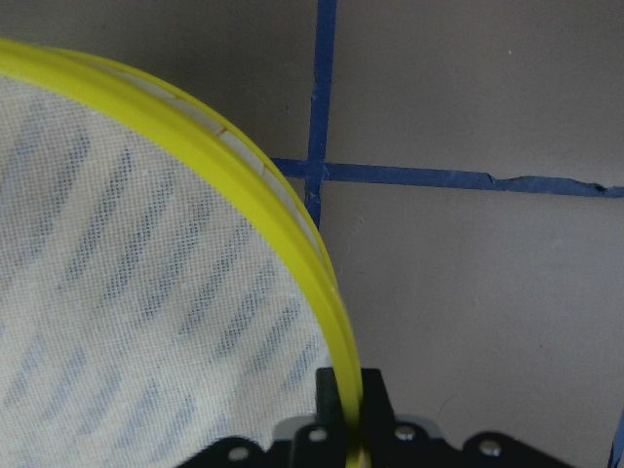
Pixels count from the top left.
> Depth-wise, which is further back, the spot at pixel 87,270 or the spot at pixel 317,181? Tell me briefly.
My answer is the spot at pixel 317,181.
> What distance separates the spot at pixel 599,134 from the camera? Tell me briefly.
It's 261 millimeters away.
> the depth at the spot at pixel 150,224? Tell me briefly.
That's 152 millimeters.
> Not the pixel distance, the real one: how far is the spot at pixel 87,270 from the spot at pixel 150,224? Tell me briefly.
About 30 millimeters apart.
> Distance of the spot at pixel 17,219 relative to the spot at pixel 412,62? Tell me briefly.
My estimate is 200 millimeters.
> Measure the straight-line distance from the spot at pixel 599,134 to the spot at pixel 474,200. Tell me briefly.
Approximately 80 millimeters.
